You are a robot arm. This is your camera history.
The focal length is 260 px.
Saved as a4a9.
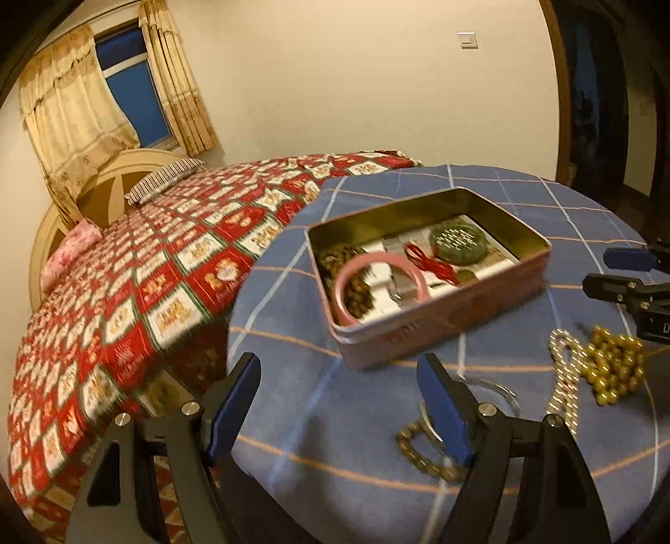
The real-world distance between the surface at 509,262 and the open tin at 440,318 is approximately 12.8 centimeters.
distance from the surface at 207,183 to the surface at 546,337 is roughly 121.4 centimeters
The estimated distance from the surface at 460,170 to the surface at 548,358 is 39.5 centimeters.
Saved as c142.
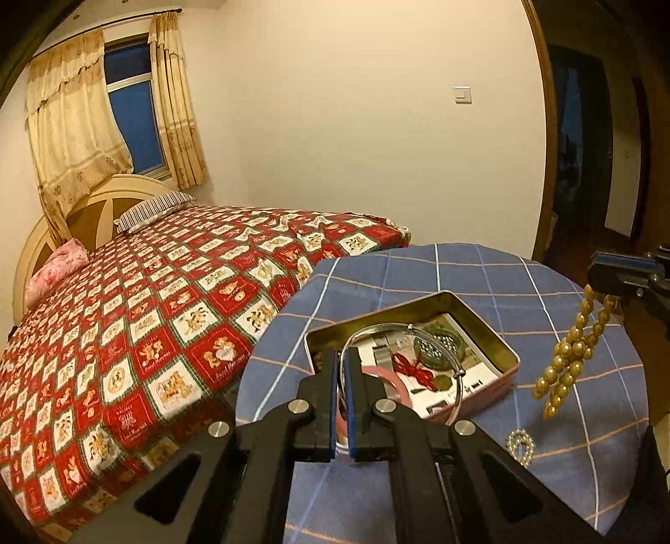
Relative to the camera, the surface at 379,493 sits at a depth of 16.6 centimeters.
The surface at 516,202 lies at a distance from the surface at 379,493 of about 141.7 centimeters.
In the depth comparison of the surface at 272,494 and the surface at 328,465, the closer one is the surface at 272,494.
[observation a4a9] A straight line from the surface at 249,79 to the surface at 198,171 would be 100.4 centimeters long.
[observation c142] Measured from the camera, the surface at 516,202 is 105.8 centimeters away.
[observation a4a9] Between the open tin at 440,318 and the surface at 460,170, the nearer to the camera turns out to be the open tin at 440,318.
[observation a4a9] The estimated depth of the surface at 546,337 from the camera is 15.4 centimeters.
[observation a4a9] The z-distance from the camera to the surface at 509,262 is 22.0 centimeters.
